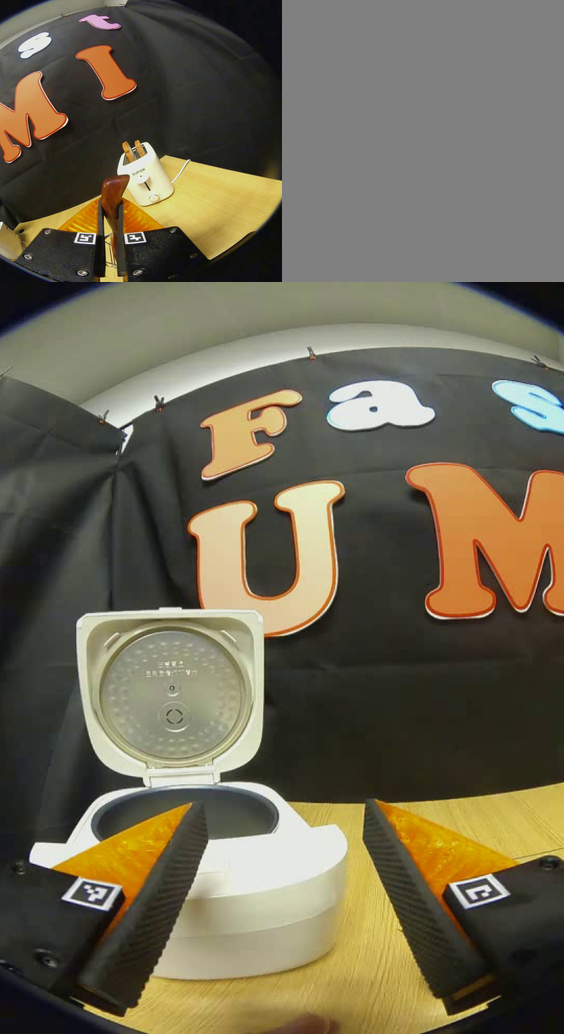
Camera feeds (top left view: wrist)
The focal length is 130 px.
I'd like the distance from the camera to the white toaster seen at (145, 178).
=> Looks like 29.7 cm.
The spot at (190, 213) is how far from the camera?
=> I'd say 25.6 cm.
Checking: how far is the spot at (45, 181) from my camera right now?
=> The spot at (45, 181) sits about 38.1 cm away.
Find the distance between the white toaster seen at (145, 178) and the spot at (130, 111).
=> Just about 29.7 cm.
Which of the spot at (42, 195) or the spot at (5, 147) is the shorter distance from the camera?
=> The closer one is the spot at (5, 147).
